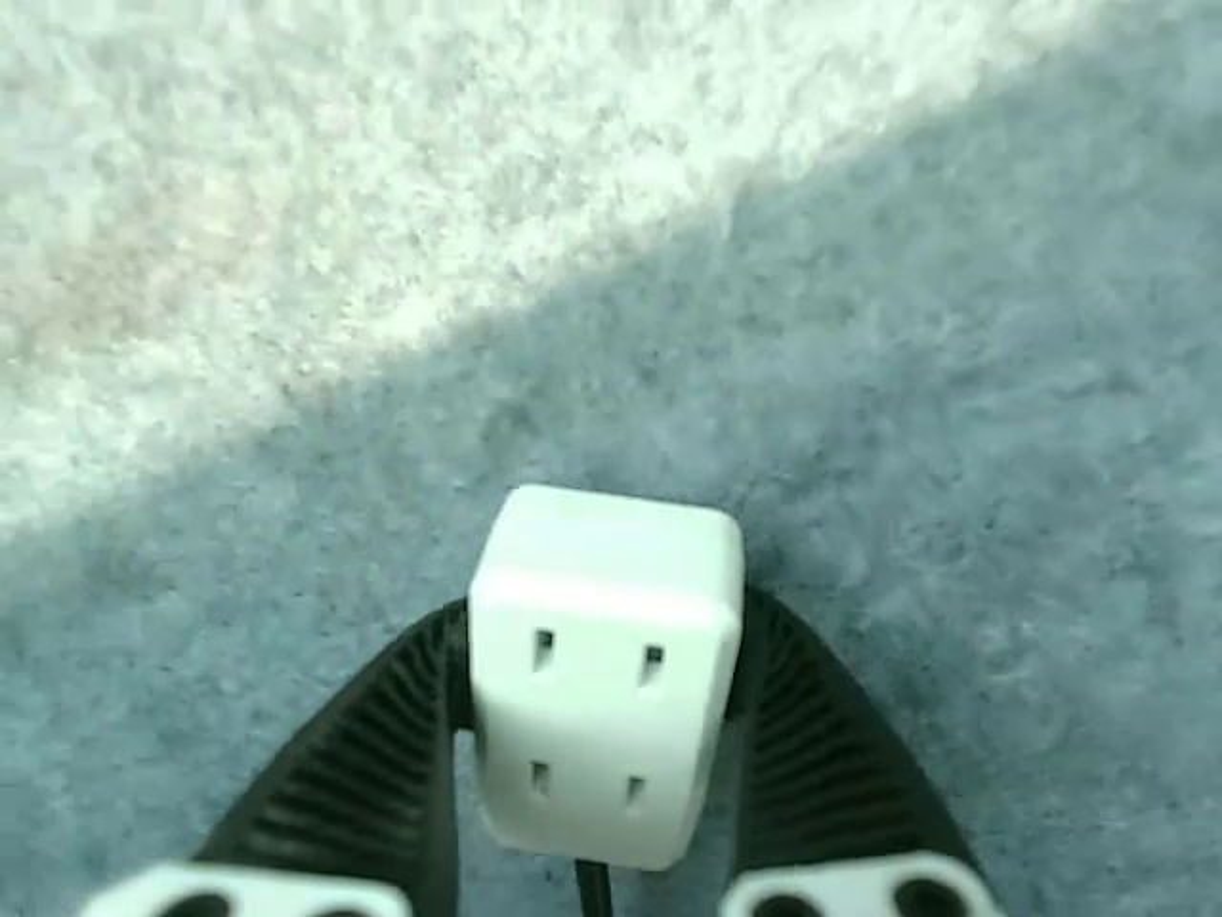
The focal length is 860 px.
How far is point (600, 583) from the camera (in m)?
0.097
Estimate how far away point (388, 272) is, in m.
0.120
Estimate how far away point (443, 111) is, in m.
0.112
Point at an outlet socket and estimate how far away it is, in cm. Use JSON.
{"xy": [610, 574], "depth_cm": 9.9}
